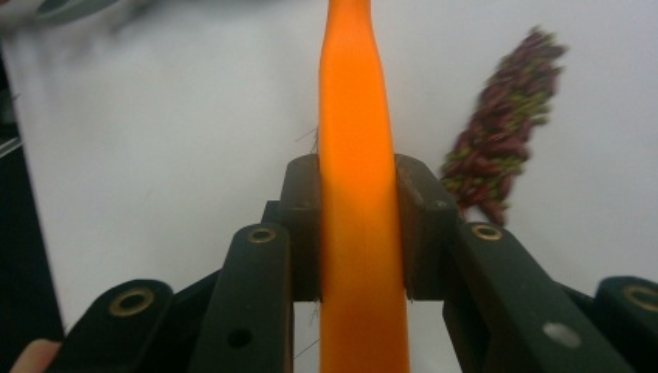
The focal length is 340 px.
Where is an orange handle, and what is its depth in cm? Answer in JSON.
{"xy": [363, 345], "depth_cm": 7.6}
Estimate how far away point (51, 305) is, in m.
0.19
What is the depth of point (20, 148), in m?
0.24
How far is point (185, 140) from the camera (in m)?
0.22
